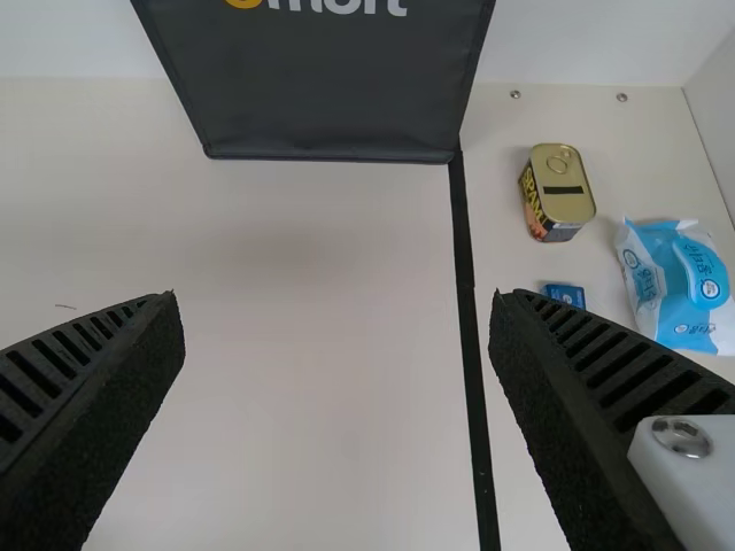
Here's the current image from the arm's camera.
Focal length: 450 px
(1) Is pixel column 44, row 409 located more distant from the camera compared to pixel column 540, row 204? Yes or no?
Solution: No
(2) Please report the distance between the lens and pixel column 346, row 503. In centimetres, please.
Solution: Maybe 38.6 centimeters.
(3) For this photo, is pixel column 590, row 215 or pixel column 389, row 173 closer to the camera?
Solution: Pixel column 590, row 215, I think.
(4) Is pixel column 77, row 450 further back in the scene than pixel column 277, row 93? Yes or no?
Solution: No
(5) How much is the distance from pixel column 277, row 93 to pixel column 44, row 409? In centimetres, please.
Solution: About 43.6 centimeters apart.
